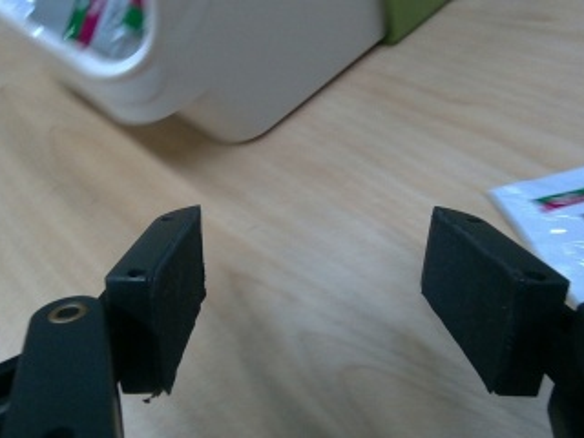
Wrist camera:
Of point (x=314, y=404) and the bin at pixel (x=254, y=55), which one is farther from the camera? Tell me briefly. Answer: The farther one is the bin at pixel (x=254, y=55).
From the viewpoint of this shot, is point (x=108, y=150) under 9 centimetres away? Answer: No.
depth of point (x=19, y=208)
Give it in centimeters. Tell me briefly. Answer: 15.6 centimetres, roughly.
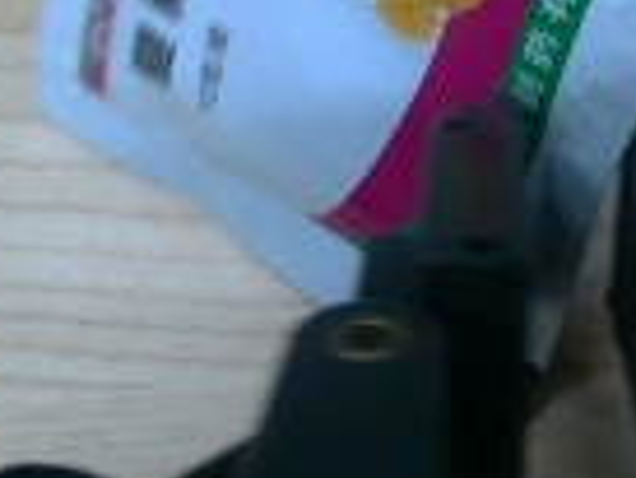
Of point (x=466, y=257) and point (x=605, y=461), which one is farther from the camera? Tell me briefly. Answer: The farther one is point (x=605, y=461).
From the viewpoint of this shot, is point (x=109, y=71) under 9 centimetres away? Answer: No.
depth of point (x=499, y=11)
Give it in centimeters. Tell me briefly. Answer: 9.2 centimetres, roughly.
